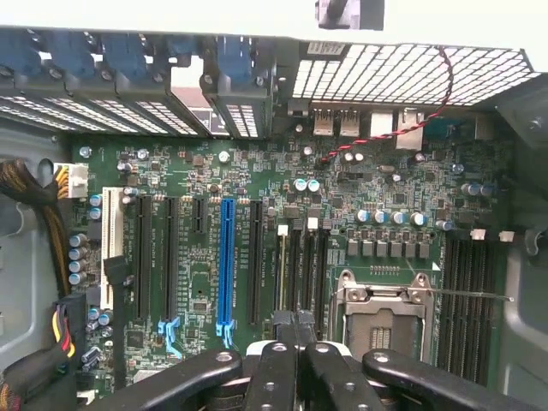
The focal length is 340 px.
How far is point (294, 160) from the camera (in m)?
0.245
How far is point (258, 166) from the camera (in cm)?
24.5
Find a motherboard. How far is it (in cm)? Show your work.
Pixel: (235, 231)
Edges: (74, 263), (491, 250)
Size in the image = √((491 - 74)² + (263 - 250)²) = 417 px
Physical size ≈ 30.3 cm
Depth = focal length × physical size / size in the image = 340 × 30.3 / 417 = 24.7 cm
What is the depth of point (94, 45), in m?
0.120
